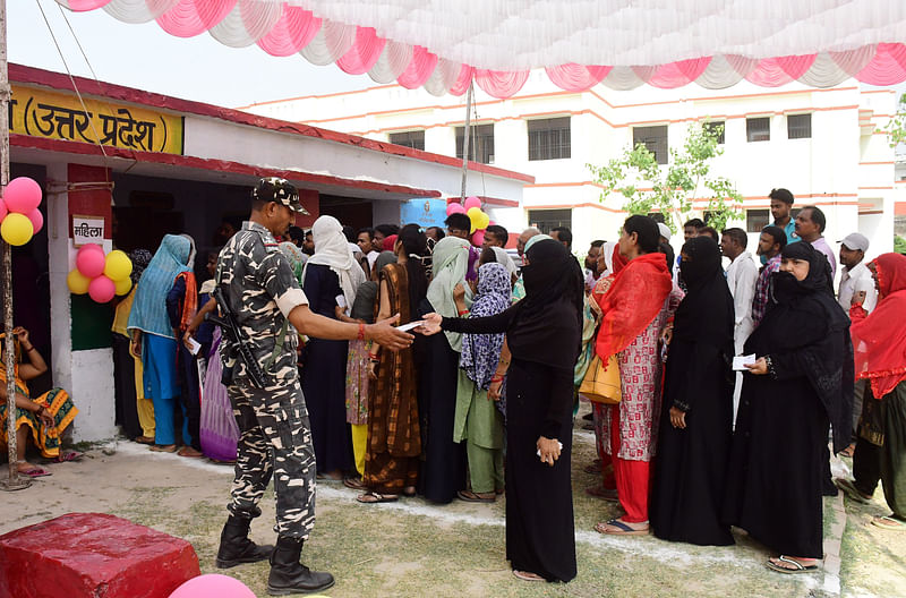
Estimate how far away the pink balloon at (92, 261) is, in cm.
559.8
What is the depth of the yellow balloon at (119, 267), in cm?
573.4
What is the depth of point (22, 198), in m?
4.578
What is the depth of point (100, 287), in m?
5.695
